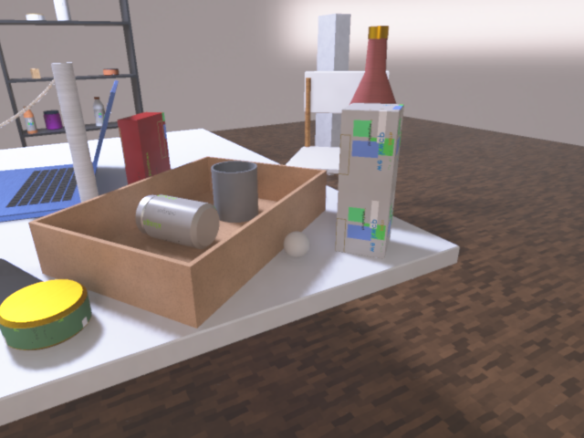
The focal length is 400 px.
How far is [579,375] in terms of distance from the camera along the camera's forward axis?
4.238ft

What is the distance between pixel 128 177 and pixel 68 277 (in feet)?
0.897

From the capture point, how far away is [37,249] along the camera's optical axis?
1.657 feet

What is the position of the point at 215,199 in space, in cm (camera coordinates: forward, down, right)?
(67.3, -3.4, -13.0)

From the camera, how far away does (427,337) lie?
4.758 feet

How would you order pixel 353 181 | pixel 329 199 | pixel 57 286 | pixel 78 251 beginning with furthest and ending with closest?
pixel 329 199 > pixel 353 181 > pixel 78 251 > pixel 57 286

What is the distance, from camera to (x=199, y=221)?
55.1 cm

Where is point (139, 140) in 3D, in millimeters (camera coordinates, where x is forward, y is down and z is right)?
(690, -137, -269)

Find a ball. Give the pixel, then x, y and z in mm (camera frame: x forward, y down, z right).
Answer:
[297, 245], at (545, 35, 6)

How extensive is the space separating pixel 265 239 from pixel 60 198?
47.7 cm

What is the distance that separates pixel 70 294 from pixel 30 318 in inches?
1.82

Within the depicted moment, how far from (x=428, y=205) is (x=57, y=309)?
8.322ft

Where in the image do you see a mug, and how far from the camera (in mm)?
[235,191], 652 mm

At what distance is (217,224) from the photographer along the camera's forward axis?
0.594 m

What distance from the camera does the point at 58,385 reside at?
0.354m

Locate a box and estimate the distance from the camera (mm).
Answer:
(368, 177), 528 mm

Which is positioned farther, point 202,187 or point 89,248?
point 202,187

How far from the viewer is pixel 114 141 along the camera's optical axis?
4.293 ft

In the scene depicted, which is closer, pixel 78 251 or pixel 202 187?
pixel 78 251

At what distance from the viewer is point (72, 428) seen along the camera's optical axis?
42.37 inches
